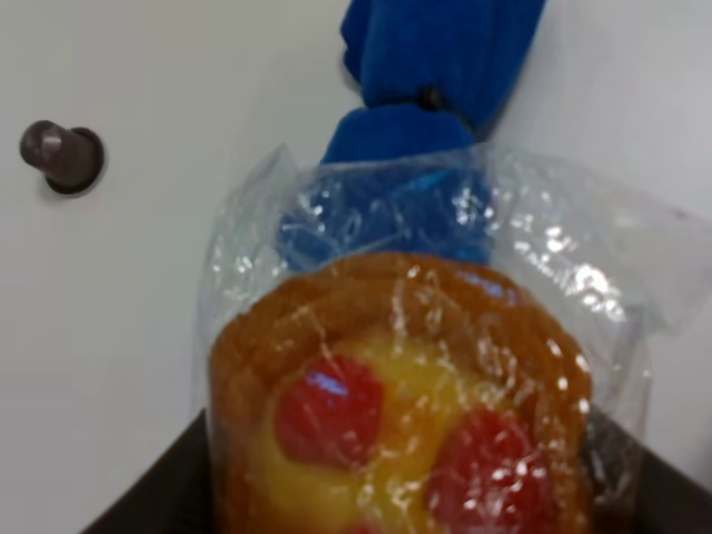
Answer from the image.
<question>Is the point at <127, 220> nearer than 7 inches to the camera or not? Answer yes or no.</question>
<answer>No.</answer>
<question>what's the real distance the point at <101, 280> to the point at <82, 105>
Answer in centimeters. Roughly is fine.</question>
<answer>Estimated: 11 centimeters.</answer>
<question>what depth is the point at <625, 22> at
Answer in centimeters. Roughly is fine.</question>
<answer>It's 29 centimeters away.</answer>
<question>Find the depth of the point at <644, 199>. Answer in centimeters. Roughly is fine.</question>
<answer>The depth is 27 centimeters.</answer>
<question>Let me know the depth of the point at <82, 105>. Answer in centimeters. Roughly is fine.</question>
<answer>It's 38 centimeters away.</answer>
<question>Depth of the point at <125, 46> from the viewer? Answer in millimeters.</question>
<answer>The point at <125, 46> sits about 381 millimeters away.</answer>
